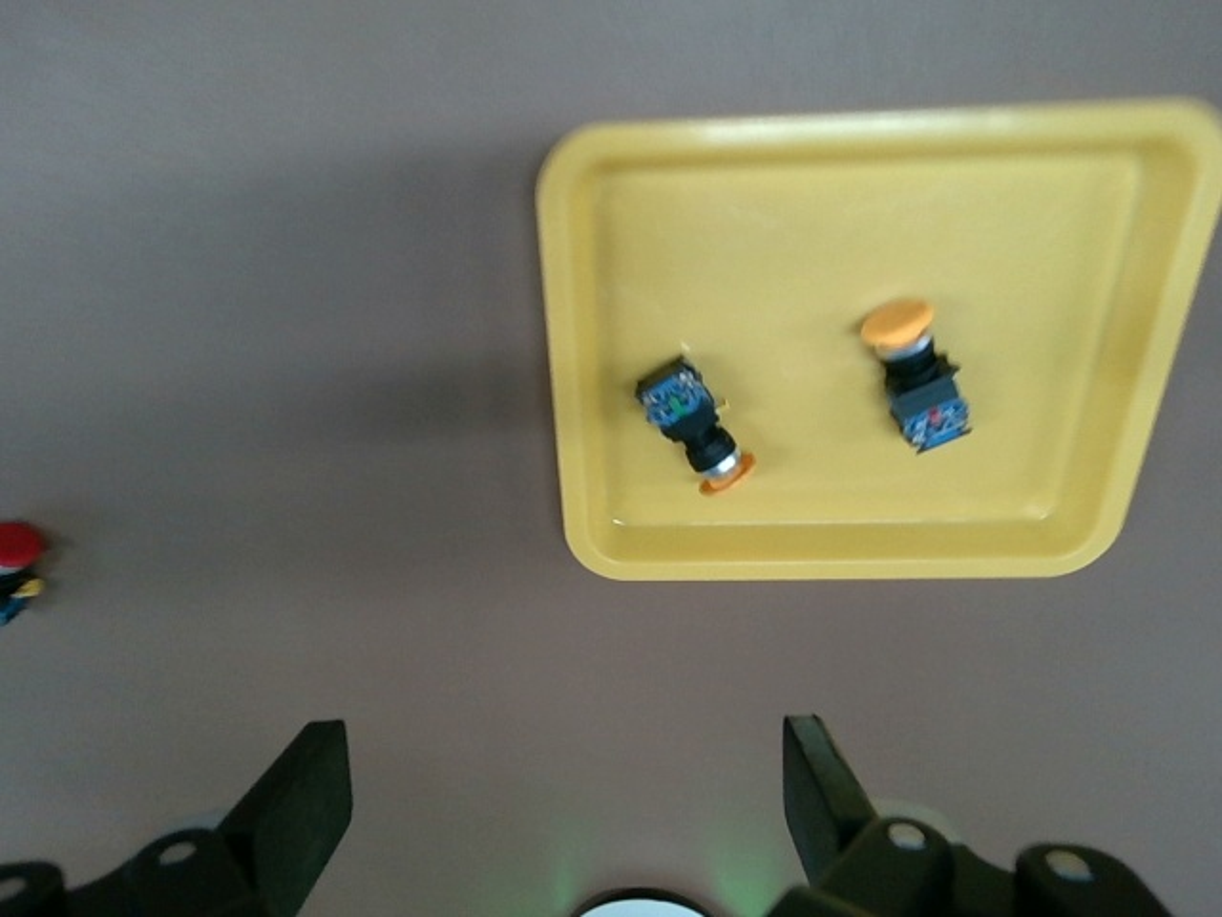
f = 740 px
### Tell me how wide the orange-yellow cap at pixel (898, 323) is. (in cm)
3.6 cm wide.

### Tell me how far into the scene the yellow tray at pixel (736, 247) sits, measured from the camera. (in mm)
About 400 mm from the camera.

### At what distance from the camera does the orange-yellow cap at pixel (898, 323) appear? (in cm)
It's 38.6 cm away.

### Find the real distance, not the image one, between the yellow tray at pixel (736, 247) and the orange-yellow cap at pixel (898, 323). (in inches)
approx 3.7 in

